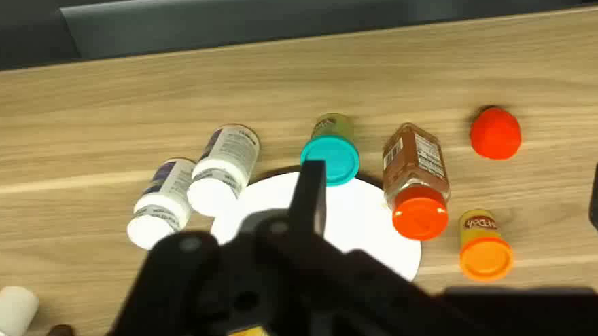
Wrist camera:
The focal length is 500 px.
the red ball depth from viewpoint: 16.9 in.
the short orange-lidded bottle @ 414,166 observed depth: 15.9 in.
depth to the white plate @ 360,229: 21.0 in.
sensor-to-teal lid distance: 16.5 in.
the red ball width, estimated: 1.7 in.
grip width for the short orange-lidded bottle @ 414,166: 2.2 in.
